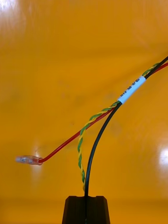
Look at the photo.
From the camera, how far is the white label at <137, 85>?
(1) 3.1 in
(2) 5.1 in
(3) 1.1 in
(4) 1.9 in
(2) 5.1 in
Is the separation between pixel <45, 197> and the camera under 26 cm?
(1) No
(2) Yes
(2) Yes
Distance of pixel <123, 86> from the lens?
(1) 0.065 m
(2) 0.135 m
(2) 0.135 m
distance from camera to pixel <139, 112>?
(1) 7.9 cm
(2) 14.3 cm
(2) 14.3 cm
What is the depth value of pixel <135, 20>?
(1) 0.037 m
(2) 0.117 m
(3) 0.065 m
(2) 0.117 m
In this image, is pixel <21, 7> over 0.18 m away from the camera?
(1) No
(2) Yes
(1) No
